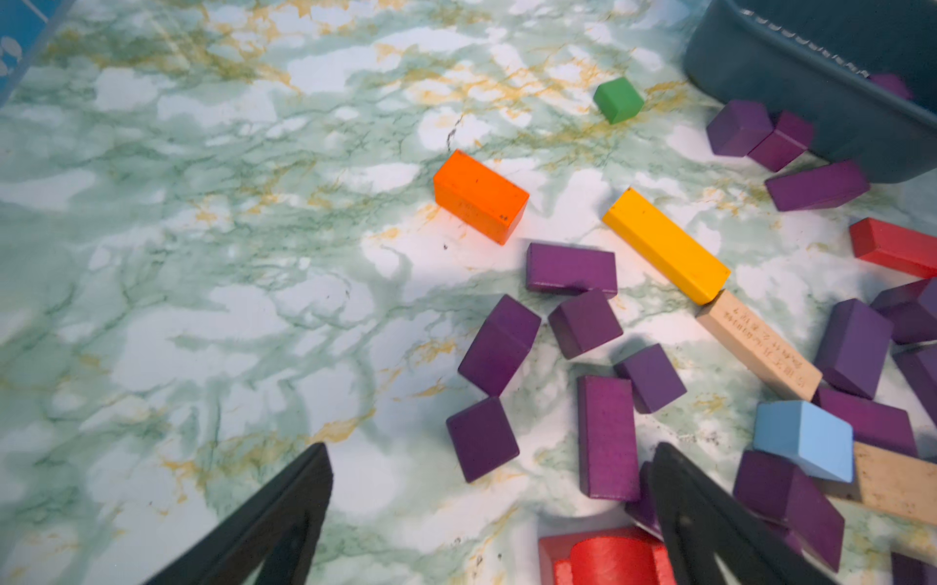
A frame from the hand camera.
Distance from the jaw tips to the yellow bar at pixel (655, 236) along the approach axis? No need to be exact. Estimated 160 millimetres.
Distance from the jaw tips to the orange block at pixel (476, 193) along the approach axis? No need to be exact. Estimated 152 millimetres.
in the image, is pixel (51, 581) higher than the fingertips No.
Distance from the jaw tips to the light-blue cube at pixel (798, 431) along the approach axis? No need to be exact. Estimated 63 millimetres.
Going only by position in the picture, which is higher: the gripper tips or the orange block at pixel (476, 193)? The orange block at pixel (476, 193) is higher in the picture.
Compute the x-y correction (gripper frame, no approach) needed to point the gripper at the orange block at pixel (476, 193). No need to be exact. Move 5 millimetres left and 35 millimetres up.
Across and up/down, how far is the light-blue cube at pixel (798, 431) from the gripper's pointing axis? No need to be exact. You'd move 175 millimetres right and 69 millimetres down.
